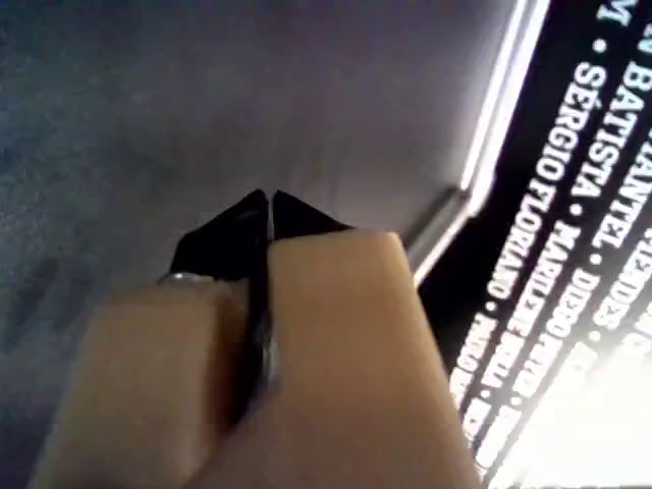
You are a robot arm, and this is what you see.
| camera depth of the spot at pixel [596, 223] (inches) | 24.2 |
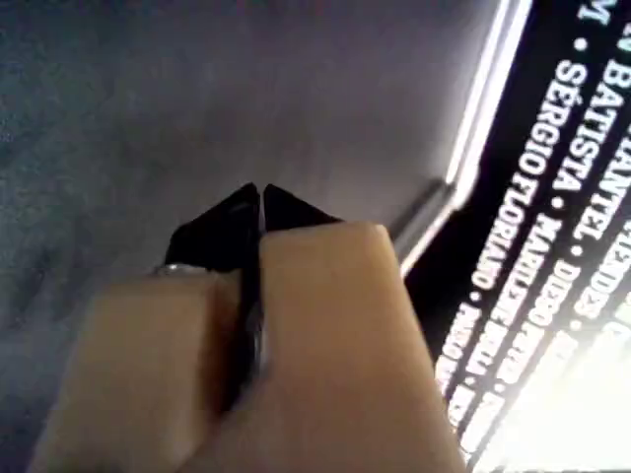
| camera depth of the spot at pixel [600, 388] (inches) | 28.7 |
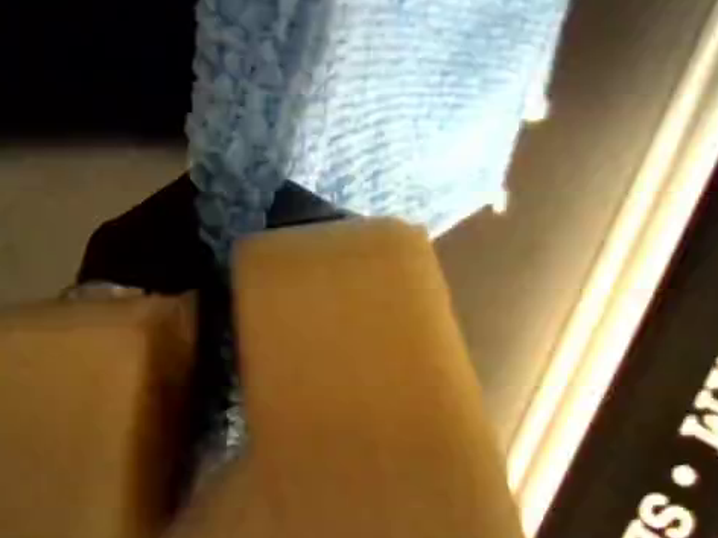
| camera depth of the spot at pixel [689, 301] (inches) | 17.4 |
